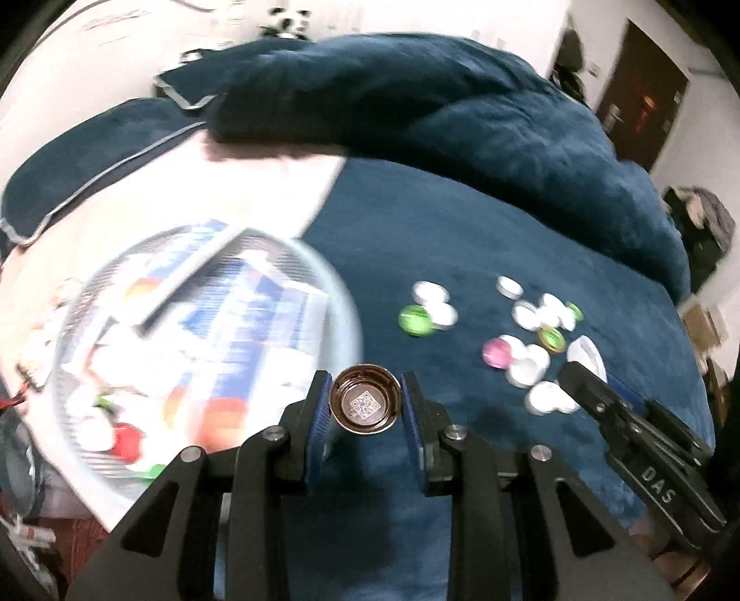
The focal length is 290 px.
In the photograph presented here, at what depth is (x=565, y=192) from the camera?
459 millimetres

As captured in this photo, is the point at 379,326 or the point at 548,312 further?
the point at 548,312

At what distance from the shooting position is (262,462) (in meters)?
0.065

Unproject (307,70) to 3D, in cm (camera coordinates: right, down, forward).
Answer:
(-10.7, -41.3, 35.9)

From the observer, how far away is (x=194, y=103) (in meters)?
0.515

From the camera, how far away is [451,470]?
68 millimetres

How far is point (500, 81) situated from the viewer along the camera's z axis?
1.416 feet

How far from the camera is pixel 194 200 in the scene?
1.218 feet

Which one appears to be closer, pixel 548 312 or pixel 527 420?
pixel 527 420

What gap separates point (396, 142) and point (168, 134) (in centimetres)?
56.2

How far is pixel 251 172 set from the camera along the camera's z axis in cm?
44.8

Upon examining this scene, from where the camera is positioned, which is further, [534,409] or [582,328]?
[582,328]

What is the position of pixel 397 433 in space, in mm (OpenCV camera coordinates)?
(23, 103, 214)

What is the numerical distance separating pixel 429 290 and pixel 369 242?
109mm

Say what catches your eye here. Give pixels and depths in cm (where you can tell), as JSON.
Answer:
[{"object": "brown cap", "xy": [365, 405], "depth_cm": 11.5}, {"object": "pale blue basket", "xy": [340, 300], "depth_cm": 20.6}, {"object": "bunched dark blue blanket", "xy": [417, 119], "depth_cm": 48.9}, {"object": "door", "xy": [642, 93]}, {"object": "pale sheet", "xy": [115, 199]}]

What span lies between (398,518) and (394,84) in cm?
62.1

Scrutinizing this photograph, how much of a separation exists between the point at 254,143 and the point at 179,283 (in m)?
0.513

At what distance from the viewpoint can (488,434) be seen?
8.71 inches
